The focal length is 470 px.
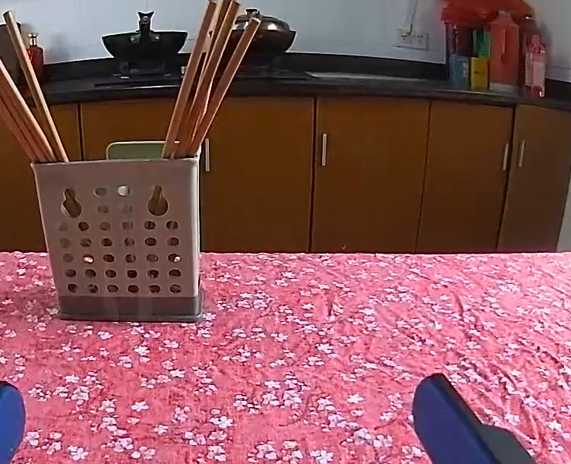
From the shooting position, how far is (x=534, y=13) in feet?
6.083

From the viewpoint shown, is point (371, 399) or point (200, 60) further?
point (371, 399)

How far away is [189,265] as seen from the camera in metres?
0.376

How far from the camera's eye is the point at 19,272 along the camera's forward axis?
451 millimetres

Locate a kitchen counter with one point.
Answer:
(374, 77)

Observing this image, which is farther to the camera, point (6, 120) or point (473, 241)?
point (473, 241)

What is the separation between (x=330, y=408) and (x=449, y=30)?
209.7cm

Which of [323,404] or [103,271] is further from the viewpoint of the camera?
[103,271]

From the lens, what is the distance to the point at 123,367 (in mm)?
324

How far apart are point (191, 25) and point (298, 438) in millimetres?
1904

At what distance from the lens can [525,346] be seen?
377mm

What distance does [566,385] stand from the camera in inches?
12.58

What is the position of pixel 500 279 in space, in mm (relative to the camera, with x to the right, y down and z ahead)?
(253, 52, 506)

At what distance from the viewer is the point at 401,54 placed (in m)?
2.034

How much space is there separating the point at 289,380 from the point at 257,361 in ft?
0.110

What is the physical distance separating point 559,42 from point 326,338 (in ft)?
6.701

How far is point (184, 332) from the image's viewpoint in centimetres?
38.0

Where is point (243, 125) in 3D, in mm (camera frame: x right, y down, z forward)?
(-130, -341, 1472)
